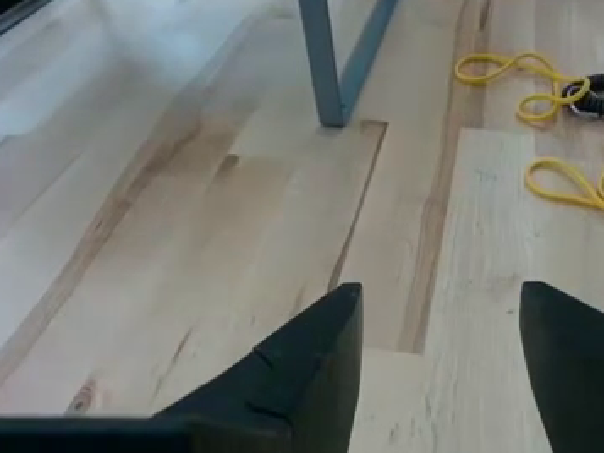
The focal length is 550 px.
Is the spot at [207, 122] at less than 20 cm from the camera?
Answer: no
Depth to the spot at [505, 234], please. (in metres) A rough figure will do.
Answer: roughly 0.25 m
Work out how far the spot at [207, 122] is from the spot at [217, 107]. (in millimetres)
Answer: roughly 17 mm
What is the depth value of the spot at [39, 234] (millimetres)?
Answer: roughly 300 mm
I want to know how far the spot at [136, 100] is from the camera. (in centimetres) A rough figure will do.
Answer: roughly 38 cm
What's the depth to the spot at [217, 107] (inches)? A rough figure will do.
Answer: roughly 14 in
